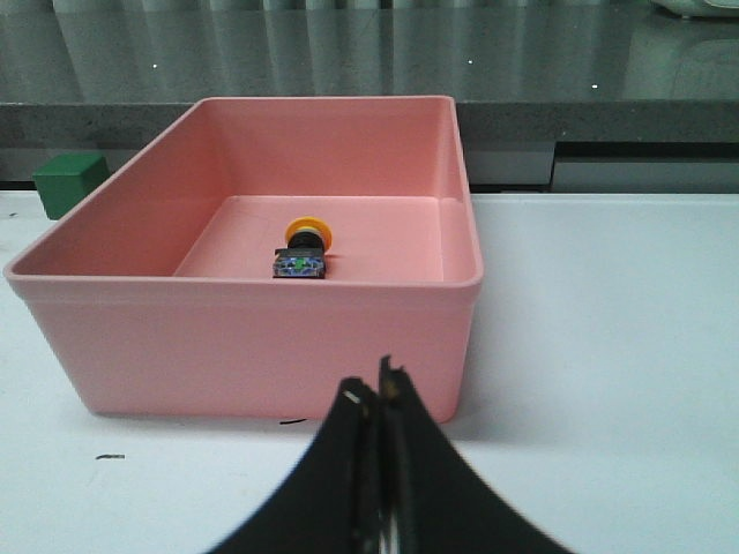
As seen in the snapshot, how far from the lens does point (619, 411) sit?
330 mm

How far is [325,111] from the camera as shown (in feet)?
1.749

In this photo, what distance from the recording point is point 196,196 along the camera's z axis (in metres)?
0.511

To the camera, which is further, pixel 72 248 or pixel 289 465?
pixel 72 248

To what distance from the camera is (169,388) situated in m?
0.318

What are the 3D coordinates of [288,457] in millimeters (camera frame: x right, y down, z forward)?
(-42, 104, 307)

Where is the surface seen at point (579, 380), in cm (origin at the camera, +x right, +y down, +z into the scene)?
(13.2, 7.2, 35.3)

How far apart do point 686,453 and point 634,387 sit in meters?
0.051

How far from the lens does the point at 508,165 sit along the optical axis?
0.581 m

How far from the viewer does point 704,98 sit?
1.713ft

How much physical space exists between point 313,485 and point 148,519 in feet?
0.806

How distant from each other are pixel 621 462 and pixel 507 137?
0.338 metres

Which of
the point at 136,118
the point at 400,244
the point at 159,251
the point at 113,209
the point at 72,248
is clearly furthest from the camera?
the point at 136,118

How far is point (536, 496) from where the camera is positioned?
28.2 cm

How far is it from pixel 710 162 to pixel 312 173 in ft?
1.281

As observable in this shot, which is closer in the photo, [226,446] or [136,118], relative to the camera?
[226,446]

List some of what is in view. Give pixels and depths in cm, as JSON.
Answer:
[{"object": "pink bin", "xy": [255, 334], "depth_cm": 28.8}, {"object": "button", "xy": [303, 251], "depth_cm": 42.8}]

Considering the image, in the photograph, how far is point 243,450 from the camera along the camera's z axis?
31.2cm
